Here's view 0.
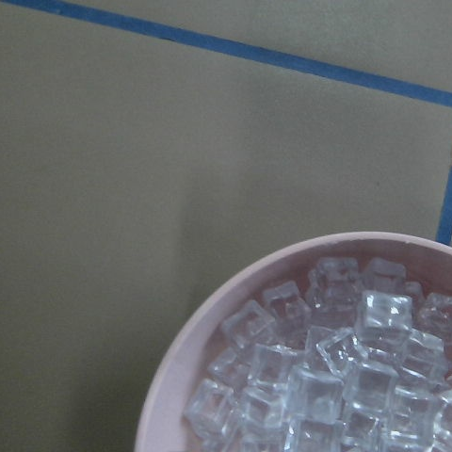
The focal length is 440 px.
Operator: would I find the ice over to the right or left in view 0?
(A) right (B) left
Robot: (A) right
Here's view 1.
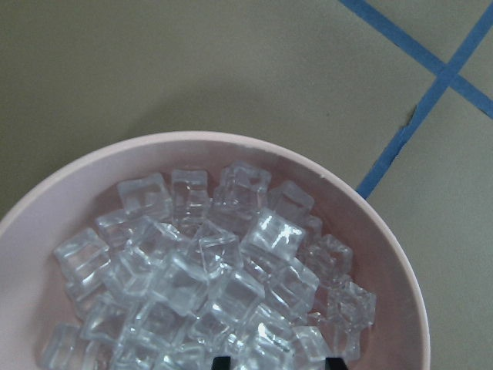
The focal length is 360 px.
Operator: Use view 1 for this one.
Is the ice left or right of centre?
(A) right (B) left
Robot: (B) left
